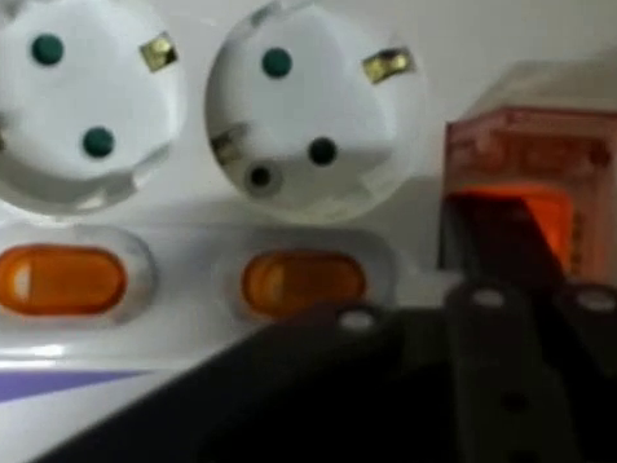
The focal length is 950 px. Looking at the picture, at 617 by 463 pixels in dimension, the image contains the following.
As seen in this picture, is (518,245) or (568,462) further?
(518,245)

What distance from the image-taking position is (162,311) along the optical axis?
165mm

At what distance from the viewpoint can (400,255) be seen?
0.17 m

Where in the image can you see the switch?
[554, 215]

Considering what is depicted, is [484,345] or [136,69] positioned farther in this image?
[136,69]

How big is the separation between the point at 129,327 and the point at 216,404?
0.209 ft

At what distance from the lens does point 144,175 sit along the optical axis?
0.16 metres

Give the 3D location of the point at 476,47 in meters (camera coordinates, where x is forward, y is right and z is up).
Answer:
(0.165, 0.030, 0.033)

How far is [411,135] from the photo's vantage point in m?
0.17

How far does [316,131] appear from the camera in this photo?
180 millimetres

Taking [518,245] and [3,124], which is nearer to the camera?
[518,245]

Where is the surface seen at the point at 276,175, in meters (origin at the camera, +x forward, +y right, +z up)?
(0.180, -0.006, 0.011)

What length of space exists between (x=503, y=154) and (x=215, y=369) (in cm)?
8.0

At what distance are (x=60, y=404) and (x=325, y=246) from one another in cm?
7.2

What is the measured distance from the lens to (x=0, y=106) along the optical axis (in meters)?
0.17

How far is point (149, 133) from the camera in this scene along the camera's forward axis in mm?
174

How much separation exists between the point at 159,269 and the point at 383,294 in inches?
1.56

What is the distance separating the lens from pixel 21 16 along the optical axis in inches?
6.42

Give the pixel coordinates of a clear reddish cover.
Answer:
(586, 128)
